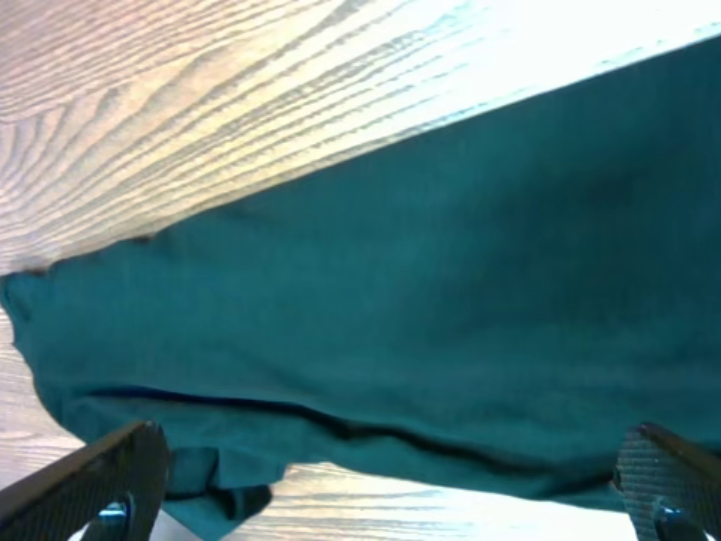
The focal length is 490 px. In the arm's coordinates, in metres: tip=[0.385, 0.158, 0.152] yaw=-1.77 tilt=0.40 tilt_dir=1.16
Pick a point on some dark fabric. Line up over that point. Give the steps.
Dark fabric: pixel (579, 269)
Where the gripper would land: (522, 238)
Offset right in the image ≈ 0.027 m
Offset up in the image ≈ -0.012 m
Image right, in the arm's axes = (cos(yaw), sin(yaw)) = (cos(-1.77), sin(-1.77)) = (-0.198, -0.980)
Image up, in the arm's axes = (-sin(yaw), cos(yaw)) = (0.980, -0.198)
Move = offset right × image right + offset up × image up = 0.027 × (-0.198, -0.980) + (-0.012) × (0.980, -0.198) = (-0.017, -0.024) m
Target = tip + move = (0.385, 0.158) + (-0.017, -0.024) = (0.368, 0.134) m
Length of the move = √((-0.017)² + (-0.024)²) = 0.029 m
Already lined up (within 0.02 m)? 0.029 ≥ 0.02, so no
